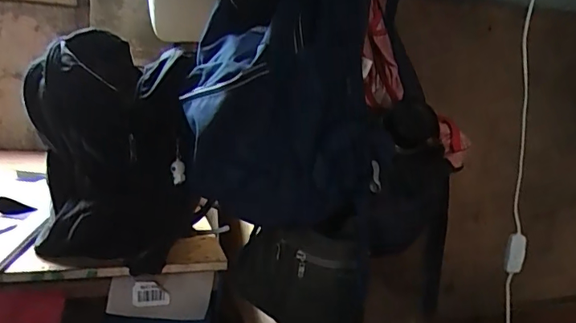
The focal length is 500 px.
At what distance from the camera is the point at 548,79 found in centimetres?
100.5

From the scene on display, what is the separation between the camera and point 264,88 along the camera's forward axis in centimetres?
61.9

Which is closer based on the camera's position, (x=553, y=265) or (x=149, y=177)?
(x=149, y=177)

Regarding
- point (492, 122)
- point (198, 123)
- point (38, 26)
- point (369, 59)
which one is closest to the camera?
point (198, 123)

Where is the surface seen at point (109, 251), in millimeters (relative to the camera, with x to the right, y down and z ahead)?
(-314, 159, 869)

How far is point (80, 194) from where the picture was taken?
0.826m

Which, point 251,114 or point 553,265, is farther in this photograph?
point 553,265

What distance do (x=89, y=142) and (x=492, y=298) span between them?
82.6 centimetres

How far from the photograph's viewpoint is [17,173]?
1.474 metres

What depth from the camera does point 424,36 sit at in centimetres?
85.9

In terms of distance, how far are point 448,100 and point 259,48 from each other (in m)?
0.447

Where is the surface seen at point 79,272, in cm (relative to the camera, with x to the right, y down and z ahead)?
(-34.5, 18.4, 81.3)

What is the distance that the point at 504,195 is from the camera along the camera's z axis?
99.5cm

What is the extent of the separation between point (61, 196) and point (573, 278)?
3.887ft

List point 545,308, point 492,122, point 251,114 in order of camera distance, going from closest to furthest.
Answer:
point 251,114, point 492,122, point 545,308

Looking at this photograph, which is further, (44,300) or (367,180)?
(44,300)

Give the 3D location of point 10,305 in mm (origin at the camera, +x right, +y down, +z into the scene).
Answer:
(-445, 232, 788)

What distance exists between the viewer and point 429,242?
2.903 ft

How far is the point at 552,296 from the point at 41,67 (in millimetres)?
1232

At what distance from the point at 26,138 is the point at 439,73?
174.3cm

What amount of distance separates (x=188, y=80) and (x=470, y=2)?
54.4cm

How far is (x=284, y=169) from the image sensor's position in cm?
63.1

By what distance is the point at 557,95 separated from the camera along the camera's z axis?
3.366ft
